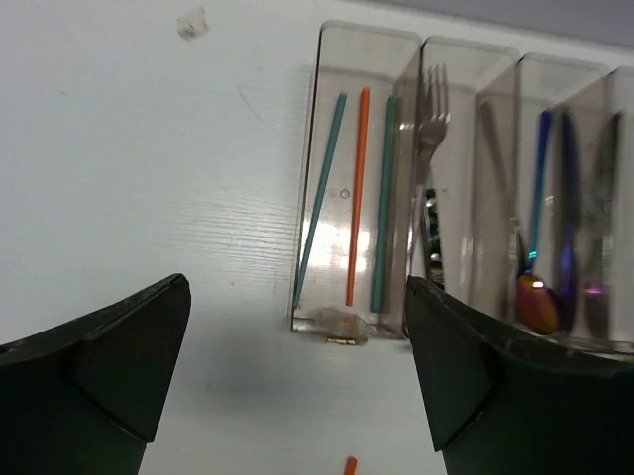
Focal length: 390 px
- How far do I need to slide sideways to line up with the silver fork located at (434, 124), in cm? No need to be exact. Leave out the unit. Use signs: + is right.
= 11
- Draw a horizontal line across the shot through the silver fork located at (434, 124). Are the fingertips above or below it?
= below
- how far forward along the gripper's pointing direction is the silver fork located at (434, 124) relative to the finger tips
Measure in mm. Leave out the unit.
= 209
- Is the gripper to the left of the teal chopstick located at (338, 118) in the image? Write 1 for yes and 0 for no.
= 1
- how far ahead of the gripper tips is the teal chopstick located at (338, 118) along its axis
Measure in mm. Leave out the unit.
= 219
